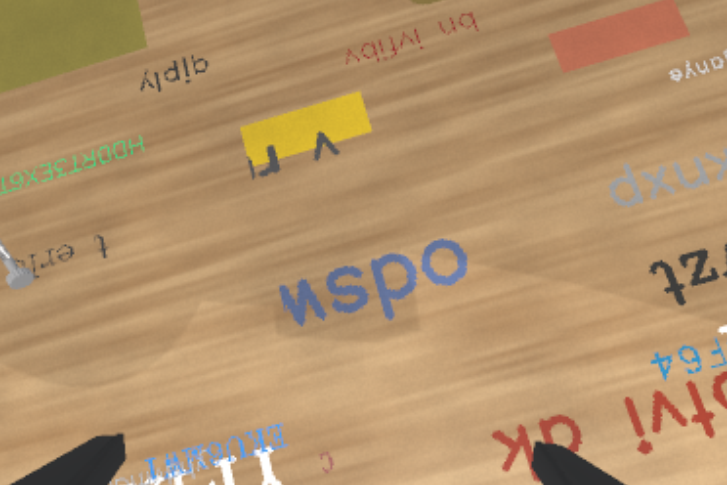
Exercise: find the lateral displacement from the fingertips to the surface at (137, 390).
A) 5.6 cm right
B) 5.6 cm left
B) 5.6 cm left
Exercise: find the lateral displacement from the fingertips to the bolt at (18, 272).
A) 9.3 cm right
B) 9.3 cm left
B) 9.3 cm left
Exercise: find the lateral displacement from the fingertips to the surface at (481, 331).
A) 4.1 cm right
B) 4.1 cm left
A) 4.1 cm right
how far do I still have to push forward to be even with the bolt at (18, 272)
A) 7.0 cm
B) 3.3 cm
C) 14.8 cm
A) 7.0 cm
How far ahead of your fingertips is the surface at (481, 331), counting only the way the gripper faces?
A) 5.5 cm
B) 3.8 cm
A) 5.5 cm
